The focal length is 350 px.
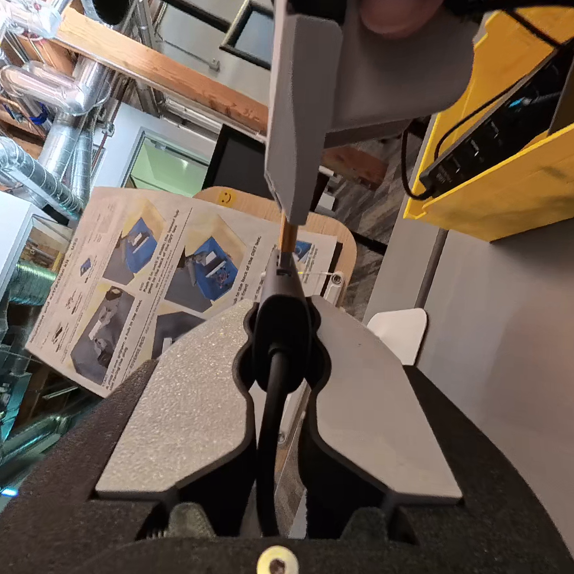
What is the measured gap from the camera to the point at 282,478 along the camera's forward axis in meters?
2.671

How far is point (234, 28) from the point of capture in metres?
0.897

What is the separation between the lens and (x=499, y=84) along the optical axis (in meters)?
0.431

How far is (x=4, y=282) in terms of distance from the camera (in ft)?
8.053

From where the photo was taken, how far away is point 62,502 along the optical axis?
0.056 meters

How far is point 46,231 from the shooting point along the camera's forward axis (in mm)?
2831

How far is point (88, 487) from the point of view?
0.192 ft

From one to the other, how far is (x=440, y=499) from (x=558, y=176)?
0.290 meters

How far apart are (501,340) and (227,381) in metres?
0.326

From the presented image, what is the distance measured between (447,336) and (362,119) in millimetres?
351

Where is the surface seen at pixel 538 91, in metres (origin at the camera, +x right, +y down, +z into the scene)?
(0.230, -0.172, 0.347)

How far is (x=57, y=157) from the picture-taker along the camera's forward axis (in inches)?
123.84

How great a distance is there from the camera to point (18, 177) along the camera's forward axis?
2.638 meters

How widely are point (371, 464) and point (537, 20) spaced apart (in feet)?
1.568

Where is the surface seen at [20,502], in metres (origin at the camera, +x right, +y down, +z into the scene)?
(-0.046, 0.038, 0.056)

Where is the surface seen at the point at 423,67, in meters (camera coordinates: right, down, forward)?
(0.039, -0.061, 0.109)

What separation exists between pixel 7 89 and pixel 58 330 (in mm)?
3429

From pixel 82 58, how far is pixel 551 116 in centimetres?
383.6
